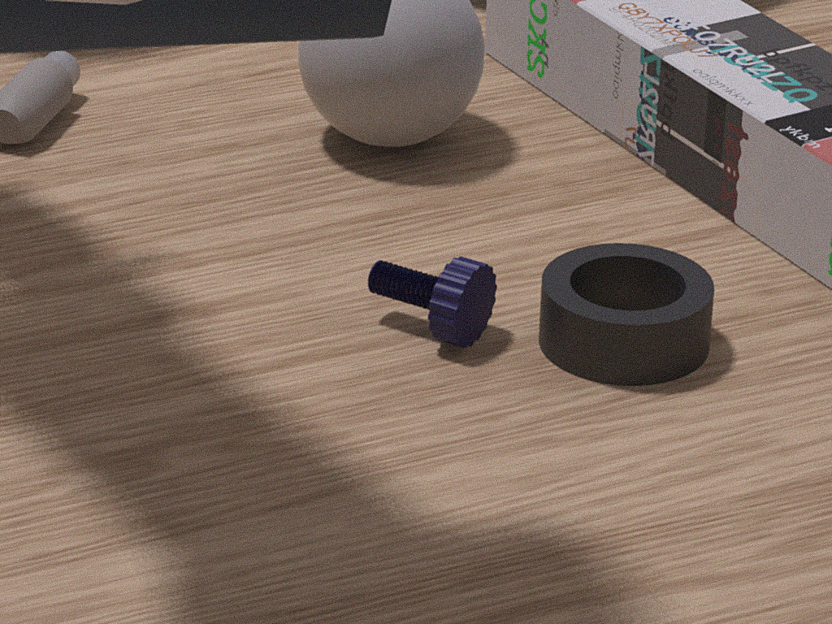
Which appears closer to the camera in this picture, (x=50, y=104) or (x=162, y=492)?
(x=162, y=492)

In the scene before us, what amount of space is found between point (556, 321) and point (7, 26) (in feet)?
0.732

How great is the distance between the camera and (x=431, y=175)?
3.009 ft

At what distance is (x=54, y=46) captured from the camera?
64.7 centimetres

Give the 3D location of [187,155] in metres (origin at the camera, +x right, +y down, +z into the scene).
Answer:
(-0.071, -0.049, 0.925)

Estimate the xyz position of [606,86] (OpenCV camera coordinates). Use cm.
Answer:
(6.0, -7.1, 93.7)

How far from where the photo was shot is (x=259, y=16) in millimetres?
644

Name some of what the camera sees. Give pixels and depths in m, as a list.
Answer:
- bolt [444, 296]: 0.811 m
- plug [36, 96]: 0.924 m

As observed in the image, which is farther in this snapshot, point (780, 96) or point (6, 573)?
point (780, 96)

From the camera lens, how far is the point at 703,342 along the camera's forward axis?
814 mm

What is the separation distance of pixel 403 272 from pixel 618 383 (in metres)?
0.069

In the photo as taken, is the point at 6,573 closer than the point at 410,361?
Yes

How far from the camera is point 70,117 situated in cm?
94.7

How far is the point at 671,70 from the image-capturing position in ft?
2.963

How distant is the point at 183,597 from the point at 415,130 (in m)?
0.242

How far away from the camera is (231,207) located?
89.4cm

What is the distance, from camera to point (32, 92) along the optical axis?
3.033 ft
